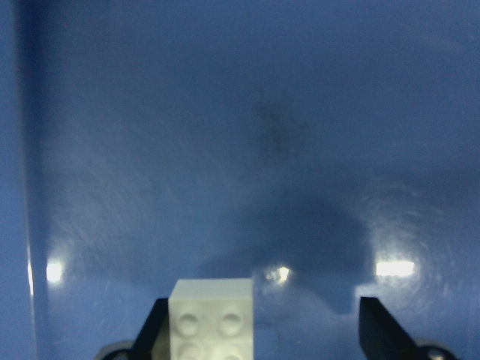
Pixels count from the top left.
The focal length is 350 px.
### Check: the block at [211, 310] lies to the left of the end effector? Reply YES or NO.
YES

